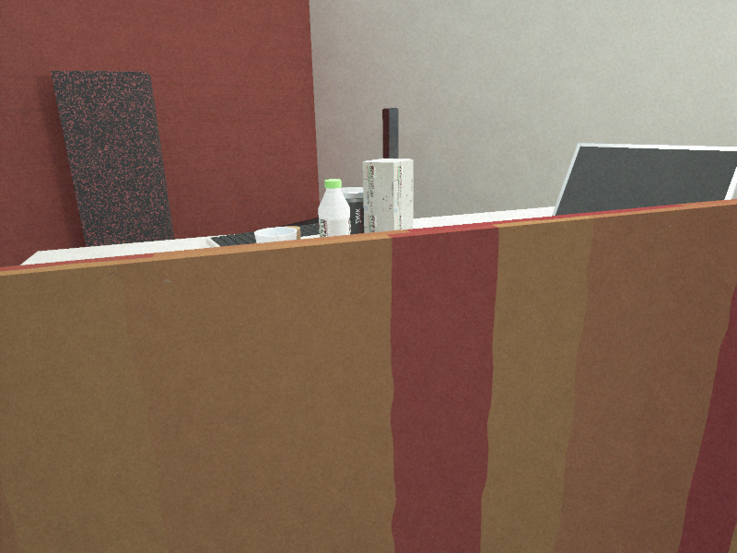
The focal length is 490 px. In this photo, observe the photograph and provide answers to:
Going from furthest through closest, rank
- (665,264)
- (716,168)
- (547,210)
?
(547,210) → (716,168) → (665,264)

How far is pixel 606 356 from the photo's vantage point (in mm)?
415

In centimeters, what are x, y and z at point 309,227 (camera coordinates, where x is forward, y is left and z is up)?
(123.4, 14.9, 12.4)

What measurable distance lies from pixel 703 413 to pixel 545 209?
3.552 feet

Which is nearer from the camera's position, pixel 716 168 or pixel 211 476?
pixel 211 476

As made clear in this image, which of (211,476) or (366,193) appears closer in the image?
(211,476)

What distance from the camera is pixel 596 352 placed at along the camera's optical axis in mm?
410

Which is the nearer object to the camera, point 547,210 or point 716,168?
point 716,168

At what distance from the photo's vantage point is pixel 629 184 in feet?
3.567

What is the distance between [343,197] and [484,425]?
0.584 meters

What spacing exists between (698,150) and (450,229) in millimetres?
930

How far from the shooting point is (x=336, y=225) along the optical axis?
89.1cm

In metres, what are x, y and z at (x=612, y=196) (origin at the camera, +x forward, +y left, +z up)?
(1.110, -0.551, 0.180)

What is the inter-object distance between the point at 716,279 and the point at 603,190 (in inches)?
30.06

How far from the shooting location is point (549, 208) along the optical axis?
1499mm

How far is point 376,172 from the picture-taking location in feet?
3.043

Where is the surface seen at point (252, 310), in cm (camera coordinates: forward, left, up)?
(30.7, 7.2, -2.1)

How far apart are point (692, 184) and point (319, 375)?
98.7 cm

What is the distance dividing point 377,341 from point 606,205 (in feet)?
3.154

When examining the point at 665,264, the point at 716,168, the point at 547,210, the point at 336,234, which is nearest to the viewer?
the point at 665,264

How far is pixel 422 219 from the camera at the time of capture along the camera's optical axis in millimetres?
1378

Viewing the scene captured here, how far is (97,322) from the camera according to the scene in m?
0.281

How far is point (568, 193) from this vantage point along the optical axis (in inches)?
46.88
